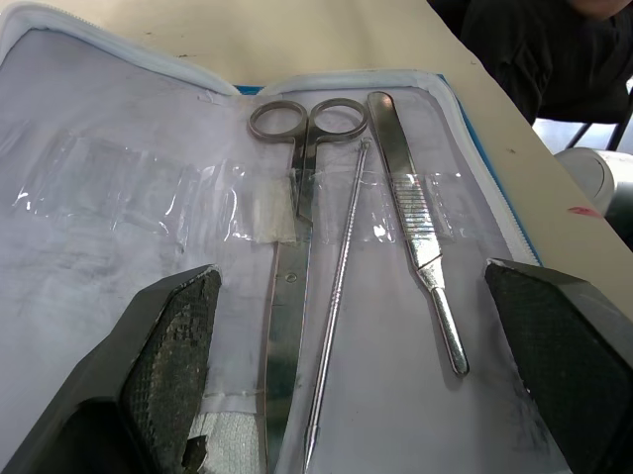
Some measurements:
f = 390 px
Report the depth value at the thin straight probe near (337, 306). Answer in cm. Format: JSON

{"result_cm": 9.8}

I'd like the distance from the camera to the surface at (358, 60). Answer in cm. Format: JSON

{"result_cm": 19.7}

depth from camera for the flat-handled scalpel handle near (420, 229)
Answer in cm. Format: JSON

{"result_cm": 11.6}

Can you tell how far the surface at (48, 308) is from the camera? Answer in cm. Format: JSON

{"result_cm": 9.0}

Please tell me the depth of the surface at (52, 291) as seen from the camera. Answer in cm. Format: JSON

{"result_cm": 9.3}

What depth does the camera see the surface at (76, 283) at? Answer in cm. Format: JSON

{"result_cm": 9.5}

